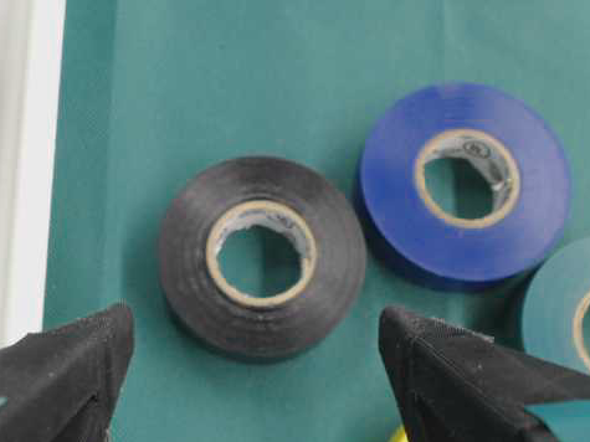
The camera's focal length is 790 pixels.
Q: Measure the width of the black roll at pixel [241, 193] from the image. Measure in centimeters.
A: 6.9
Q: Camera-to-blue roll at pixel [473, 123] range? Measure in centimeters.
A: 28.4
